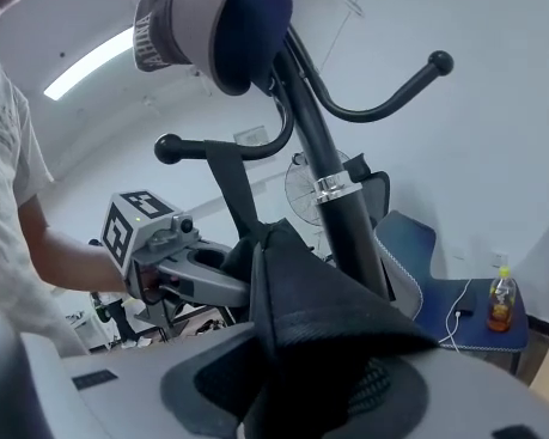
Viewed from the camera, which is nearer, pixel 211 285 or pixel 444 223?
pixel 211 285

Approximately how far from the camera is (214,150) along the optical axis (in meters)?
0.14

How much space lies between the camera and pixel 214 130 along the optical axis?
242.6 centimetres

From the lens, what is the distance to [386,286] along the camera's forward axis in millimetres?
171

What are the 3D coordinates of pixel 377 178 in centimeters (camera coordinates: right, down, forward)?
(58.6, -24.6, 93.6)

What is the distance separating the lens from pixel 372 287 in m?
0.17

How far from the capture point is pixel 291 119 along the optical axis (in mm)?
162

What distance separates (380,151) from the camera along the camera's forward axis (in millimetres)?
1179

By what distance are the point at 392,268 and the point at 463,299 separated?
369 mm

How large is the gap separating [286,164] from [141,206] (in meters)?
2.50

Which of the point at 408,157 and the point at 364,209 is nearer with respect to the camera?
the point at 364,209

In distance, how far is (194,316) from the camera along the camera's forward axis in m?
2.21

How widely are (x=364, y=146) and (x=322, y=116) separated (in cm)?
144.1

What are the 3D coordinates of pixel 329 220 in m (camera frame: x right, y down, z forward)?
(0.054, 0.001, 0.172)

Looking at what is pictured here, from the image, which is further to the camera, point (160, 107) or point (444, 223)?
point (160, 107)

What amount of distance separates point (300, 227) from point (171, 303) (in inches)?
96.48

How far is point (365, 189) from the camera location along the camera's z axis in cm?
101.5

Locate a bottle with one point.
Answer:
(498,300)
